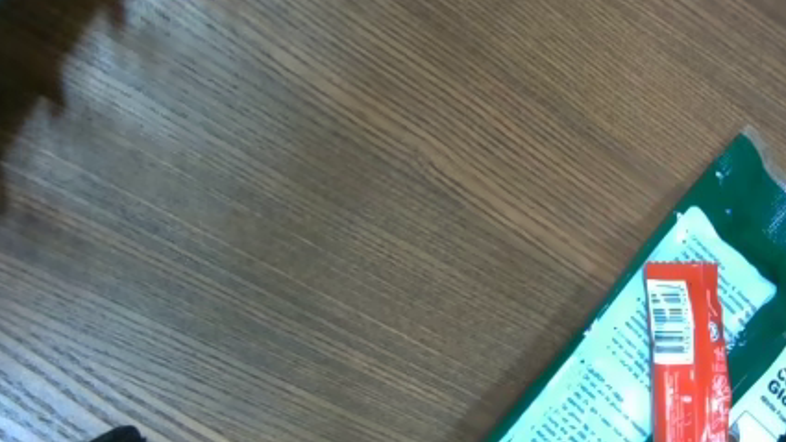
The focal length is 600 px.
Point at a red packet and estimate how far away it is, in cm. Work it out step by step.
Location: (690, 374)
Edges: (654, 422), (728, 418)
Size in the image = sqrt((728 - 654)**2 + (422 - 418)**2) = 74 px
Actual size ~ 2.8 cm
Depth = focal length * actual size / size in the image = 600 * 2.8 / 74 = 22.7 cm
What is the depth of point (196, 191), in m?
0.214
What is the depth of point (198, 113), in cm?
21.4
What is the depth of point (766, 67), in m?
0.260
